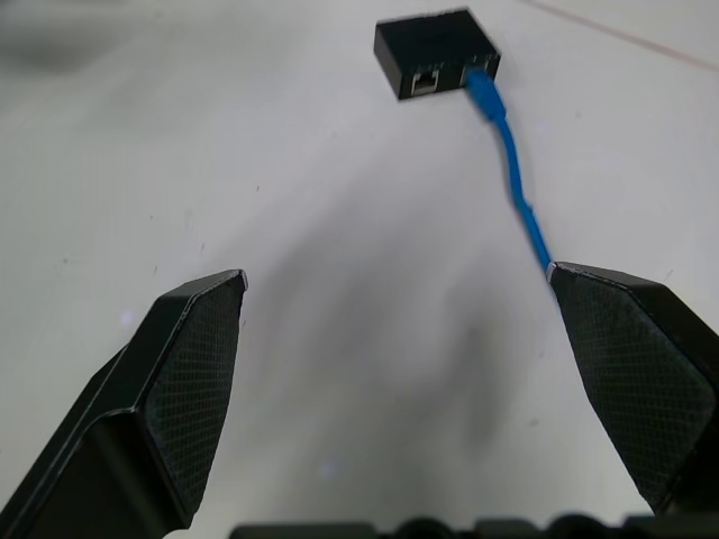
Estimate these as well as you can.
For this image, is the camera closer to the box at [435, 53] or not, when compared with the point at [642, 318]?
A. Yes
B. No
B
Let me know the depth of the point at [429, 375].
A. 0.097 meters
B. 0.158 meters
B
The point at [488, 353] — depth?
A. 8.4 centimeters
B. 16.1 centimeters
B
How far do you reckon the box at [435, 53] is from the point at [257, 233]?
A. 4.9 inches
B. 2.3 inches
A
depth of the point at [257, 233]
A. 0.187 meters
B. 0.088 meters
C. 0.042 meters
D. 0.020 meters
A
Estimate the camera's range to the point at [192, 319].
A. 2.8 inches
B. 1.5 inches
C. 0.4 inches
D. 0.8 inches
A
